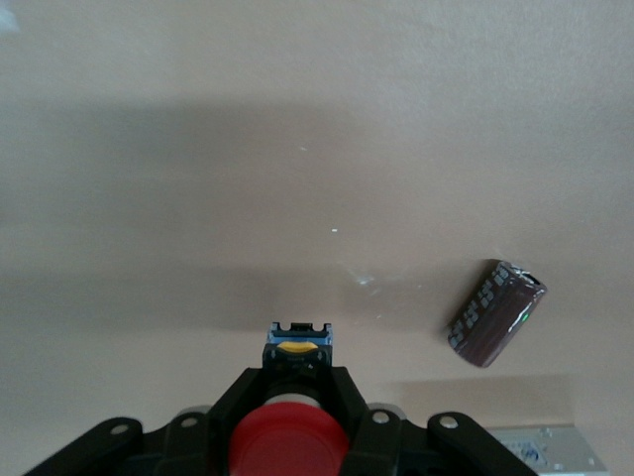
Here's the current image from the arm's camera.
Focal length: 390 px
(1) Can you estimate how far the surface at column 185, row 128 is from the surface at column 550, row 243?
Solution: 8.7 inches
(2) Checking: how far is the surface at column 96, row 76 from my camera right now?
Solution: 7.8 inches
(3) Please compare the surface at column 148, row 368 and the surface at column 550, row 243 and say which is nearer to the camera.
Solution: the surface at column 550, row 243
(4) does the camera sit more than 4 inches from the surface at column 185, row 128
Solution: yes
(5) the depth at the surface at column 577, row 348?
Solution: 10.1 inches
